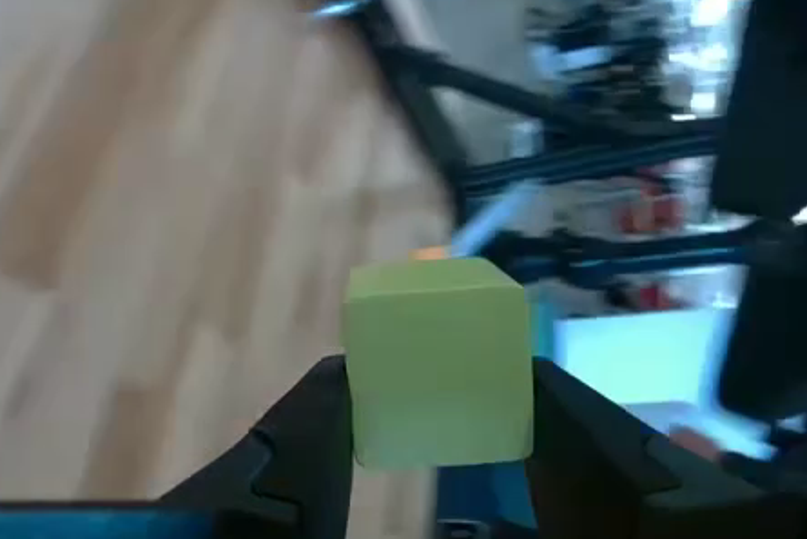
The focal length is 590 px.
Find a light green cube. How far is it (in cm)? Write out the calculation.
Pixel: (437, 363)
Endpoints: (348, 364), (532, 356)
Size in pixels = sqrt((532 - 348)**2 + (364 - 356)**2) = 184 px
True size ~ 2.9 cm
Distance from the camera = focal length * true size / size in pixels = 590 * 2.9 / 184 = 9.3 cm
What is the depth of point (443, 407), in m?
0.092
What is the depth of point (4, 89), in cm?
24.3
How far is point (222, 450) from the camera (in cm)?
33.4
